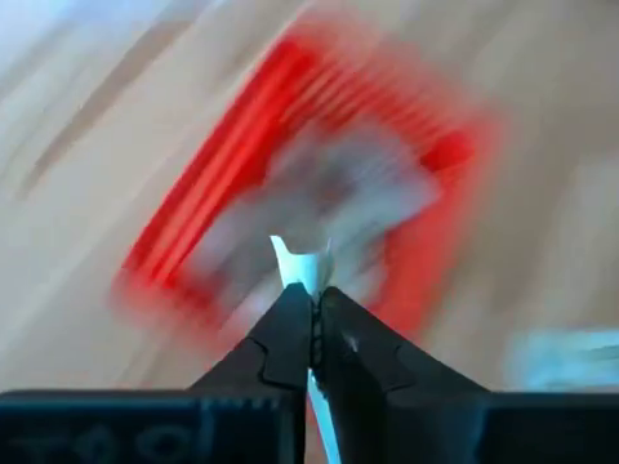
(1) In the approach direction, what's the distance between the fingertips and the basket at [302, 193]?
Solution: 11.7 cm.
